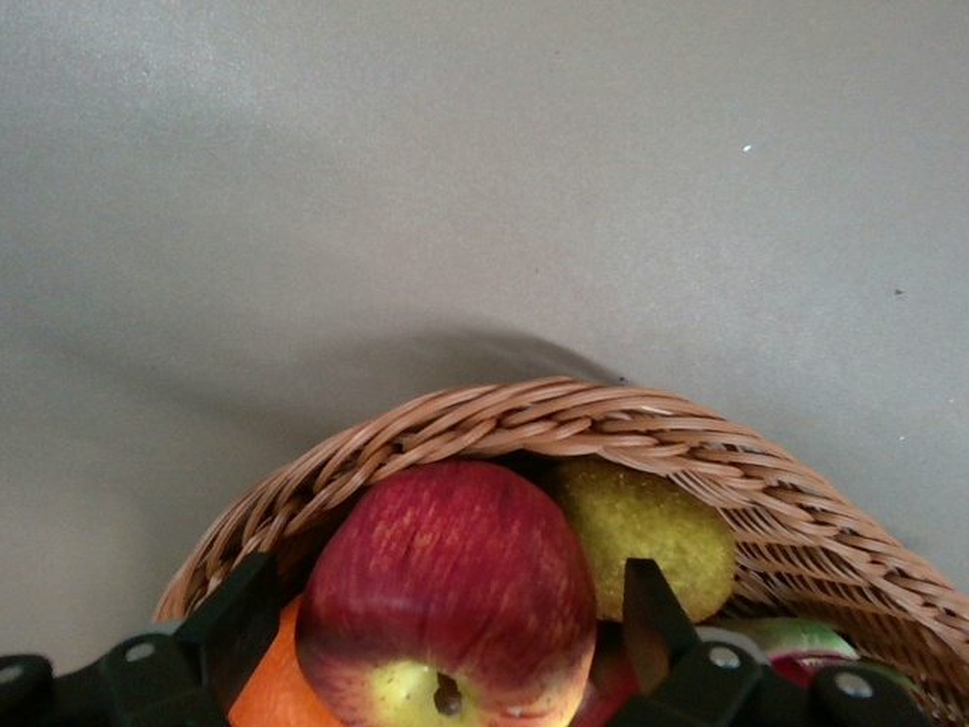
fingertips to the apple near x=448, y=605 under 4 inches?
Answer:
Yes.
